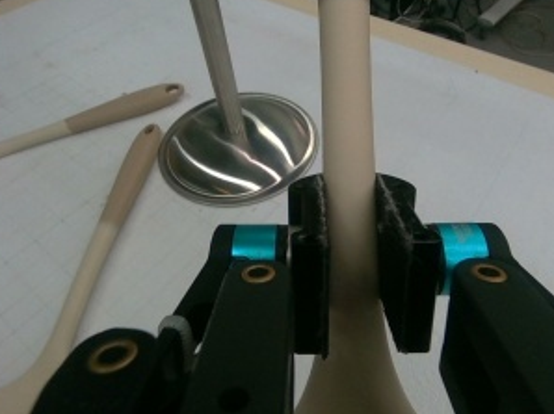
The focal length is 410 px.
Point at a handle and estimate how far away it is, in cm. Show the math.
Position in the image: (134, 104)
Endpoints: (67, 127), (182, 88)
Size in pixels = √((182 - 67)² + (127 - 88)²) = 121 px
Real size ≈ 11.5 cm
Distance from the camera = focal length × real size / size in pixels = 410 × 11.5 / 121 = 39.0 cm
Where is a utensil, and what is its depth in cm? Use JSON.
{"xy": [6, 396], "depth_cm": 23.9}
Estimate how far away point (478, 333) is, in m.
0.060
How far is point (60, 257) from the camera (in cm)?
30.9
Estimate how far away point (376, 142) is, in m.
0.372
